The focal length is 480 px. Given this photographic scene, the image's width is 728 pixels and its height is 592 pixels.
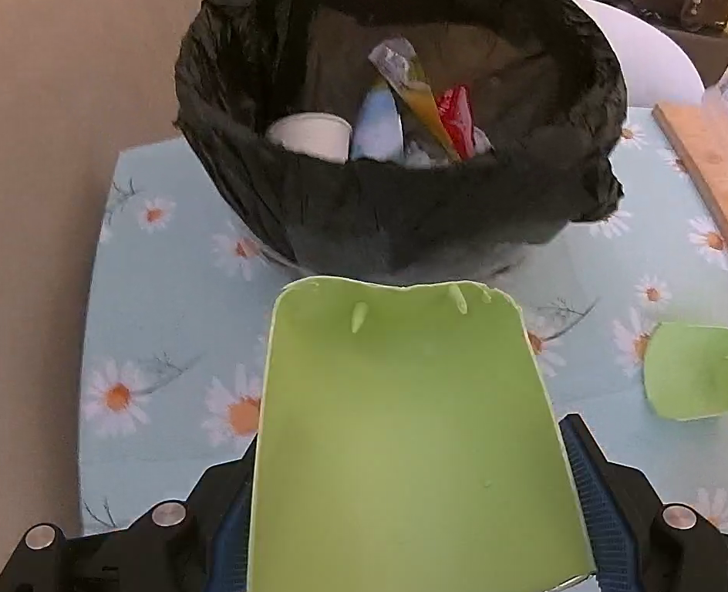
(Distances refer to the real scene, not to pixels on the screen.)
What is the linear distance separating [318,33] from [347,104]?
0.071 m

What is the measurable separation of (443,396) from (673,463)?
286 millimetres

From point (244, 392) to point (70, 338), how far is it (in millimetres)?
181

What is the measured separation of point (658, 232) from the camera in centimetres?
37.5

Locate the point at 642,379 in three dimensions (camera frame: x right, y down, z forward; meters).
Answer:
(0.209, 0.064, 0.311)

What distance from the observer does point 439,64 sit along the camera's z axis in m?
0.352

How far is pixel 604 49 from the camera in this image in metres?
0.212

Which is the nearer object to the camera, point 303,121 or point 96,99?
point 303,121

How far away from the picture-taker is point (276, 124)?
1.063 feet

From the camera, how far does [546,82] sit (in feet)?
0.936

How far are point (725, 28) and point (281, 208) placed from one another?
1299 millimetres

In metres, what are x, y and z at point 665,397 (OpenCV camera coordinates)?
(0.212, 0.073, 0.282)

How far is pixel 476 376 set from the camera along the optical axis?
0.110 m

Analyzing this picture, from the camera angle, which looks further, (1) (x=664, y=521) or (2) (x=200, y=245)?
(2) (x=200, y=245)

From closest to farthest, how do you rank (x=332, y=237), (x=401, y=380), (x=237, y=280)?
1. (x=401, y=380)
2. (x=332, y=237)
3. (x=237, y=280)

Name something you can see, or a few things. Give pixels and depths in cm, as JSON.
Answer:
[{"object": "bin", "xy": [400, 109], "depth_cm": 30.7}, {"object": "green scrap", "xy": [408, 456], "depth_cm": 10.2}]

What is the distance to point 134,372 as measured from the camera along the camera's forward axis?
32.4 centimetres

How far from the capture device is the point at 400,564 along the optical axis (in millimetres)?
86
